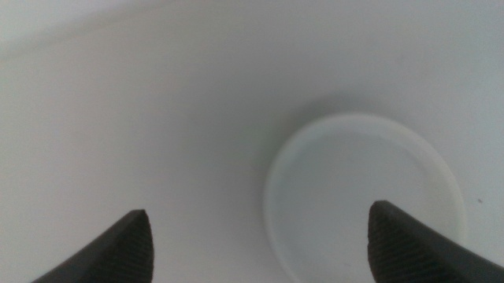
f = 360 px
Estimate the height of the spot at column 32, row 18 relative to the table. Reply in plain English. It's 4.5 centimeters up.
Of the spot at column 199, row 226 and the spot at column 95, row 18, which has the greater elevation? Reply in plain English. The spot at column 95, row 18 is higher.
